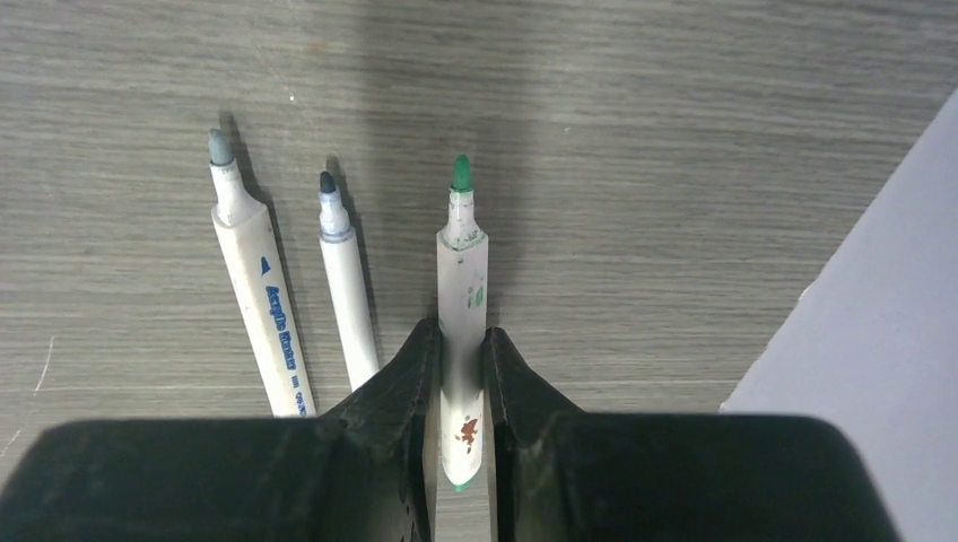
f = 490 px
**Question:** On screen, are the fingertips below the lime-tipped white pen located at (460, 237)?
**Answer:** Yes

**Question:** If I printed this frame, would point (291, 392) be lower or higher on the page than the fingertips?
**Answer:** Lower

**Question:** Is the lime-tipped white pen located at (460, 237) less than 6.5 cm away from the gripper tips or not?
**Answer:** Yes

